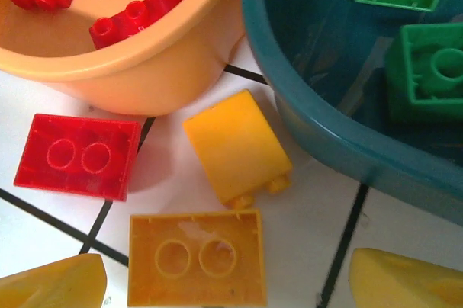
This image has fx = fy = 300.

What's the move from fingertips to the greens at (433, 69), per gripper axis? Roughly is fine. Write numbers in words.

Right seven centimetres, up five centimetres and forward four centimetres

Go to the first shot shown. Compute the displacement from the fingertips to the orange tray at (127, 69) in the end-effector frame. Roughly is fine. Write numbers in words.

Left three centimetres, up six centimetres and forward two centimetres

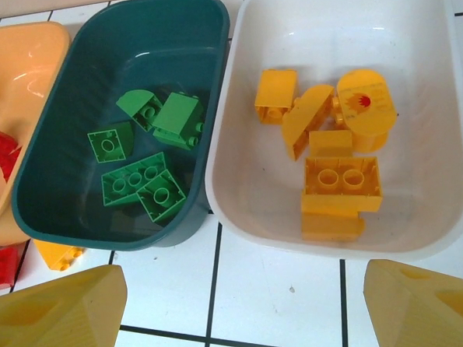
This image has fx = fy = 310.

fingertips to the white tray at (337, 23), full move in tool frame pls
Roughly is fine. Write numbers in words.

Right ten centimetres, up six centimetres and forward twenty-six centimetres

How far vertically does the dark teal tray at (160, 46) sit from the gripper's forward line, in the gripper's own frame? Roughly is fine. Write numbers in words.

Up four centimetres

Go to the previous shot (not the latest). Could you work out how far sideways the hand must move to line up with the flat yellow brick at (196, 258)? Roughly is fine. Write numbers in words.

Left one centimetre

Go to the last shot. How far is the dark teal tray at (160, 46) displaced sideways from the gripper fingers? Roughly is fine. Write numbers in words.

Left nine centimetres

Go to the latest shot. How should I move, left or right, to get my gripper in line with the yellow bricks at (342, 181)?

Right

